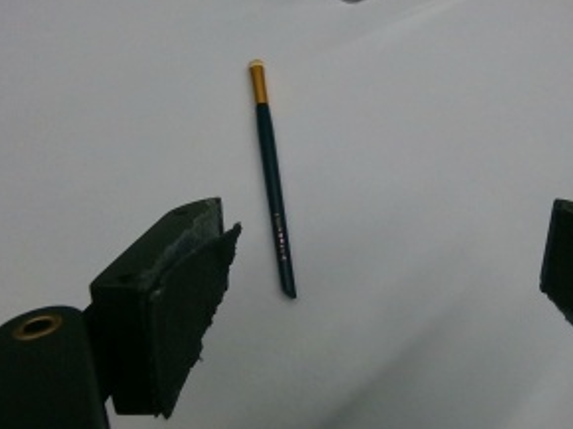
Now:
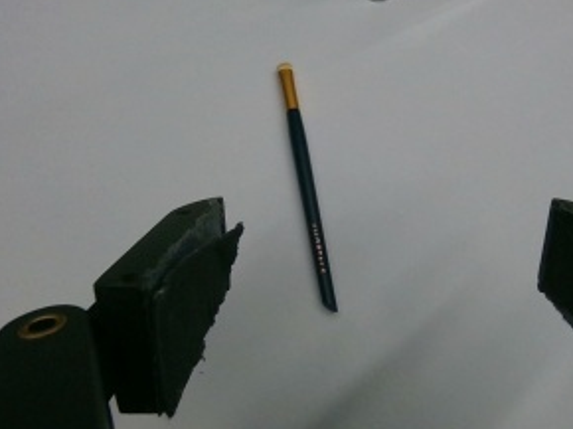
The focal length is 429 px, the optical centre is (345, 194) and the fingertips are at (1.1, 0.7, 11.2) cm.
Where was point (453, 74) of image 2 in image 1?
[424, 73]
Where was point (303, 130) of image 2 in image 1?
[271, 124]
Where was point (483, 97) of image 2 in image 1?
[454, 96]
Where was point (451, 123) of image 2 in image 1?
[421, 121]
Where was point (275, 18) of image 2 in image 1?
[249, 18]
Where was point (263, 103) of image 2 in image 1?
[234, 99]
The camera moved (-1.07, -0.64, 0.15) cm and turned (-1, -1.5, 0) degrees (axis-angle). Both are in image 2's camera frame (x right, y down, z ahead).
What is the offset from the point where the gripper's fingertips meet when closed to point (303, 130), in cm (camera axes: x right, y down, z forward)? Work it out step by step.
Match in image 1: (271, 124)
Lens distortion: small
With the camera's turn undone = (271, 124) rotated by (1, 1.5, 0) degrees = (282, 117)
Parallax in x = 282 - 303 = -21 px
Pixels from centre = 282 - 345 = -63 px
Depth = (focal length * move right - pixels from centre * move ahead) / parallax = (429 * (-1.07) - (-63) * 0.15) / (-21) = (-459.03 - (-9.45)) / (-21) = -449.58 / (-21) = 21.4 cm
Right of the camera = (x - centre x) * depth / focal length = (303 - 345) * 21.4 / 429 = -2.1 cm
Down from the camera = (y - centre y) * depth / focal length = (130 - 194) * 21.4 / 429 = -3.2 cm
From the fingertips = (right, down, depth) - fingertips = (-2.1, -3.2, 21.4) - (1.1, 0.7, 11.2) = (-3.2, -3.9, 10.2) cm
Between the fingers? no
